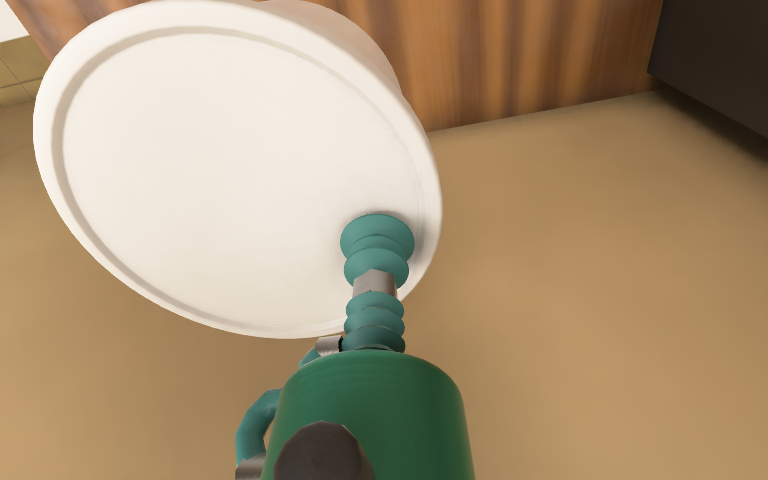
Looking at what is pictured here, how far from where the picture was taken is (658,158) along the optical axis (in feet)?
0.991

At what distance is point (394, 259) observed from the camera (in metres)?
0.109

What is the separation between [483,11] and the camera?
349 millimetres

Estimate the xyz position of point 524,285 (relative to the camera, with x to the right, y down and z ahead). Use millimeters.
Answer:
(87, 28, 231)

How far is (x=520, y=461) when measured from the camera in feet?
0.522

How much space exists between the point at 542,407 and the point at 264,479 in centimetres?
15.2

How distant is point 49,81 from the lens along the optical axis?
93 millimetres

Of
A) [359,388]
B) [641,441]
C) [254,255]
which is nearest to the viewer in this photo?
[359,388]

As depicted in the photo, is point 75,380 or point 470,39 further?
point 470,39

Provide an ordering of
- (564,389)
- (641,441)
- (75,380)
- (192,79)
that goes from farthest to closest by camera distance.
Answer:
1. (75,380)
2. (564,389)
3. (641,441)
4. (192,79)

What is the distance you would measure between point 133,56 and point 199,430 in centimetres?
18.7

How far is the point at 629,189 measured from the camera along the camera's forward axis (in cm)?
28.0

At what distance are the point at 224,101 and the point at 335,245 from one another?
5.5 cm

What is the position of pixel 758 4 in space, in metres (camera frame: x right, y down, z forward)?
(0.254, -0.160, 0.252)

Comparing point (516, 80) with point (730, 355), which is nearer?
point (730, 355)

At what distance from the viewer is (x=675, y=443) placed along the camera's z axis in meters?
0.153

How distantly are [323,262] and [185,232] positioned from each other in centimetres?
4.7

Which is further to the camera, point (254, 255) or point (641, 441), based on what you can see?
point (641, 441)

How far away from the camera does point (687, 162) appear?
0.291m

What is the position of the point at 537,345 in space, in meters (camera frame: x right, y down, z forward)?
(0.082, 0.056, 0.198)

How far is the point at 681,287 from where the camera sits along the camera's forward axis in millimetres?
208

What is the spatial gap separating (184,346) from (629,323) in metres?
0.270
